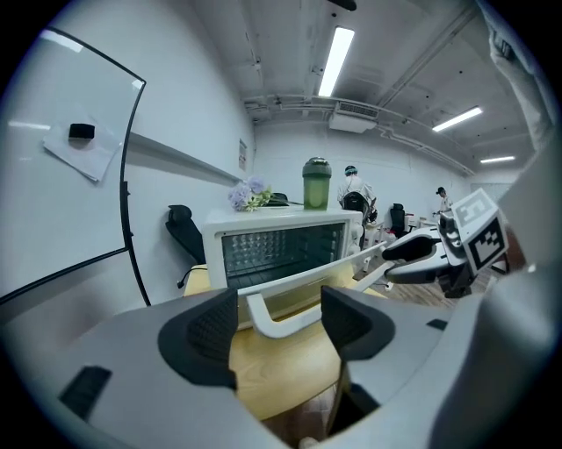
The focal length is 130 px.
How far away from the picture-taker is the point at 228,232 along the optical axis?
0.210m

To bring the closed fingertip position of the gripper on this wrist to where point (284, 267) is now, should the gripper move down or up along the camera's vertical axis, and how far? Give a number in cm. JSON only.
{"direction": "down", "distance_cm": 12.4}

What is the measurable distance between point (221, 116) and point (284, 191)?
2.026 m

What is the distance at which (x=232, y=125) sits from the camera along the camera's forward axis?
1774 millimetres

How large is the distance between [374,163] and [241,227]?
12.705ft

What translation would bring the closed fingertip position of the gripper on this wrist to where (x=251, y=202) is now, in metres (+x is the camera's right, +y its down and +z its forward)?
(-0.072, -0.101, 0.187)

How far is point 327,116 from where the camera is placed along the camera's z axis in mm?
2557

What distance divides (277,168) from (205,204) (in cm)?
202.9

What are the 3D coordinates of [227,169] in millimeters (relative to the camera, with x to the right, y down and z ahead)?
(-772, -802, 1838)

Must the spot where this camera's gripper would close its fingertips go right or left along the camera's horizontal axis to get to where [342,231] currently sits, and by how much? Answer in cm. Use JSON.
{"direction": "right", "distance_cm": 17.3}

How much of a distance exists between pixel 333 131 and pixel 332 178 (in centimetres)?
122.9

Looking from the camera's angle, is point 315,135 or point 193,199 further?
point 315,135

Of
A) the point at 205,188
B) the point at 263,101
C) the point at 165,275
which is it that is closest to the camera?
the point at 165,275

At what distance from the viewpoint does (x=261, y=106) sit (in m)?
2.214

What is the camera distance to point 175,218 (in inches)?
37.20

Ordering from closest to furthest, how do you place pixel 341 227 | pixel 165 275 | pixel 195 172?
1. pixel 341 227
2. pixel 165 275
3. pixel 195 172

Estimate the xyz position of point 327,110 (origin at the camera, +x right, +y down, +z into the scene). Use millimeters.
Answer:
(1032, -2429, 2264)

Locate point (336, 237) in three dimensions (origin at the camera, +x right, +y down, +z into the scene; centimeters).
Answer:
(17.1, 4.3, 37.4)

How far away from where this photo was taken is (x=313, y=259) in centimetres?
48.3

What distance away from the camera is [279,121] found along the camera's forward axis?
279.5 cm

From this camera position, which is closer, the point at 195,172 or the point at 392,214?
the point at 195,172

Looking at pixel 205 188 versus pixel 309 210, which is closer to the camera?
pixel 309 210

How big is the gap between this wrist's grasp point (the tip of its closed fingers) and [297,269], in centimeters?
42.1

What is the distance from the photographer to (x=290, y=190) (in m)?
3.085

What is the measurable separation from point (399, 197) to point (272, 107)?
3.900 m

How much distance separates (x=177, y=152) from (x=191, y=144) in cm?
19.5

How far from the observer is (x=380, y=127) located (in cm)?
220.6
